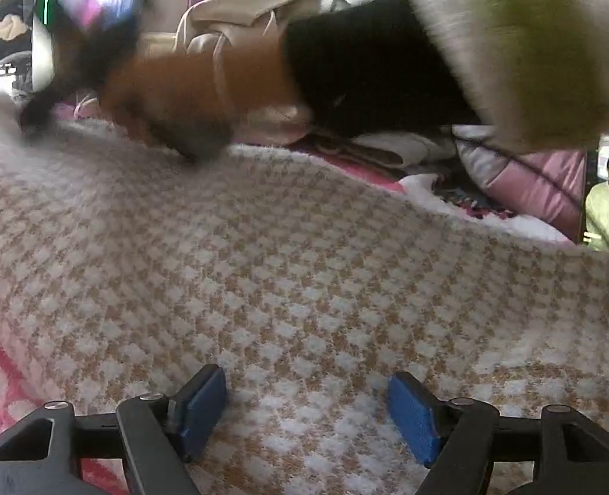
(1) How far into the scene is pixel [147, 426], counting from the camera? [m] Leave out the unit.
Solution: 0.083
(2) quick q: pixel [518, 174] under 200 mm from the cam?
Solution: nope
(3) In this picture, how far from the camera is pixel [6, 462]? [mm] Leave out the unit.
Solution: 60
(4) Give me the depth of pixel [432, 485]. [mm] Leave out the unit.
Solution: 64
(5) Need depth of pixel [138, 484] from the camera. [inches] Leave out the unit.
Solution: 2.5
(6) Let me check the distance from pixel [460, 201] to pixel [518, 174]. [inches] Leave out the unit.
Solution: 2.8
